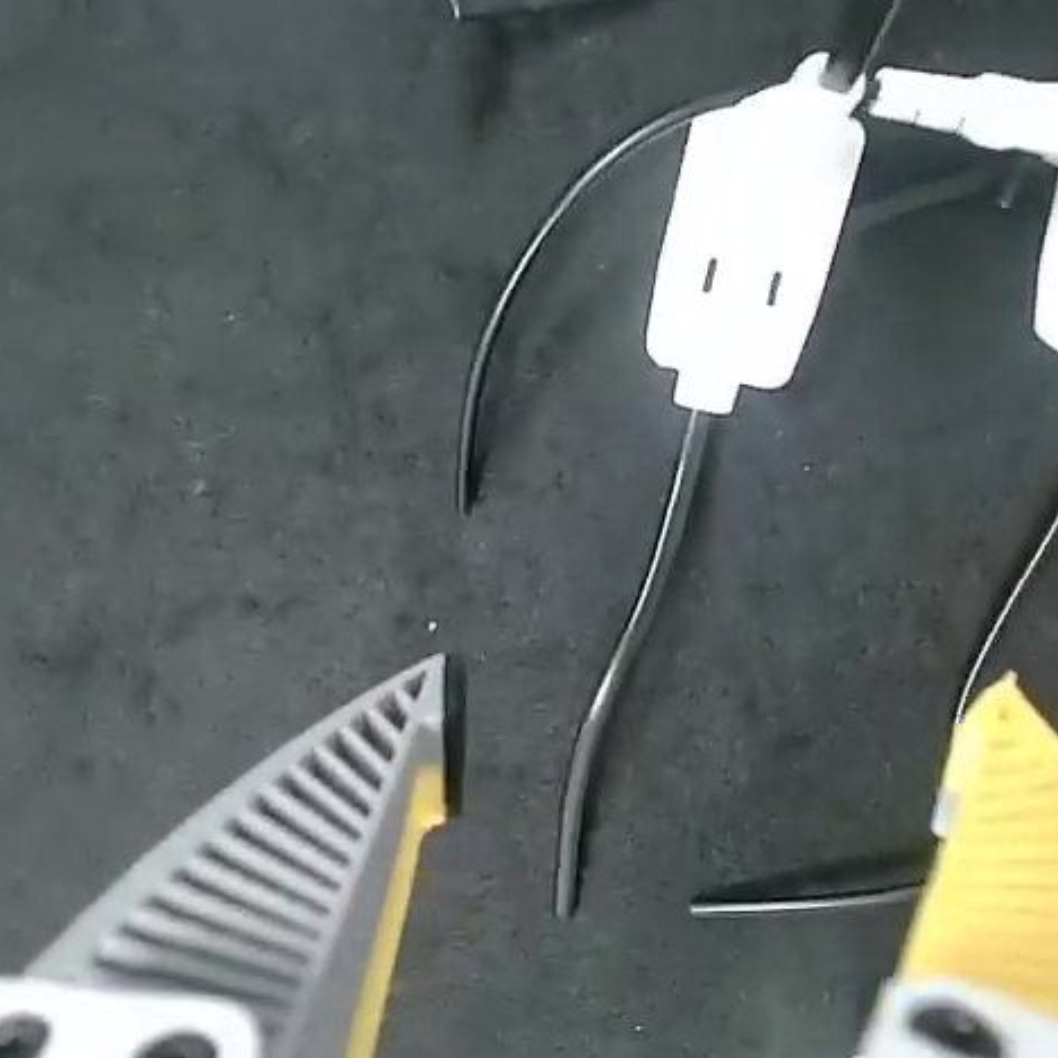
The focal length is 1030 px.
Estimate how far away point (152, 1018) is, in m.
0.072
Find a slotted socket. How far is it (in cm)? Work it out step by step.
Location: (747, 227)
Opposite edges: (708, 411), (793, 71)
Size in the image = √((793 − 708)² + (411 − 71)²) = 350 px
Actual size ≈ 6.3 cm
Depth = focal length × actual size / size in the image = 1030 × 6.3 / 350 = 18.5 cm
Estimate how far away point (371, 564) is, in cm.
23.6
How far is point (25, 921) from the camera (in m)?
0.276
